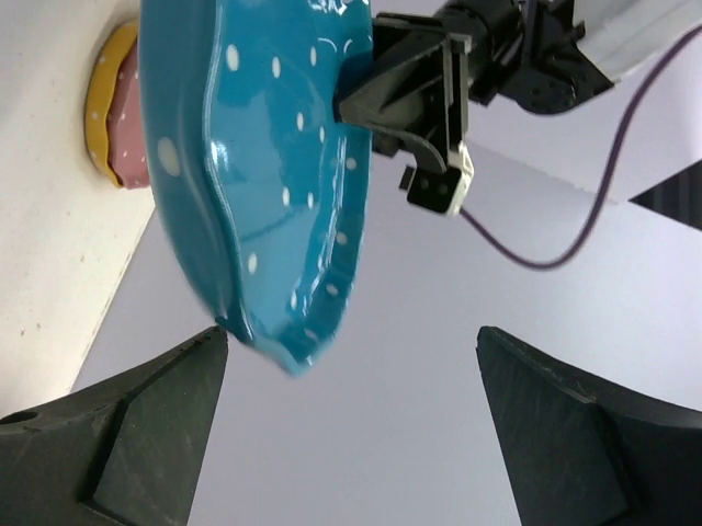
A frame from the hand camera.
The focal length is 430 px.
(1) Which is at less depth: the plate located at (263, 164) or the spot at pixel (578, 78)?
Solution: the plate located at (263, 164)
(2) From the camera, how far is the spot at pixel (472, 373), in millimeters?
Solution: 763 millimeters
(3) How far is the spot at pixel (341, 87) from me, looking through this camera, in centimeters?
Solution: 22.8 centimeters
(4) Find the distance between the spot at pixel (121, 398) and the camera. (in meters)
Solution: 0.084 meters
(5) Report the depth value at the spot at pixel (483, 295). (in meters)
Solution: 0.812 meters
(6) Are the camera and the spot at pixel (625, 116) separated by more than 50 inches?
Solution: no
